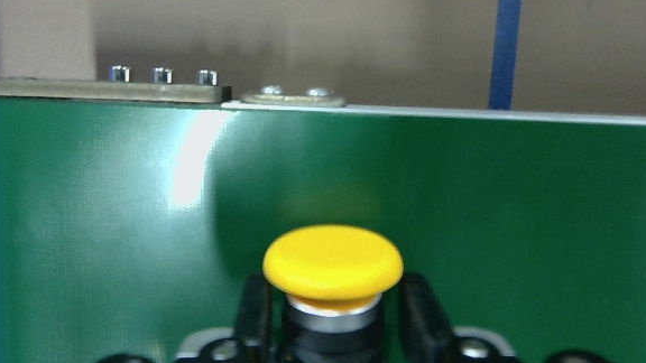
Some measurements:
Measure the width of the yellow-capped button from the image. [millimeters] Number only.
39
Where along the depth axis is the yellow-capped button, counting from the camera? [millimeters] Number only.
149
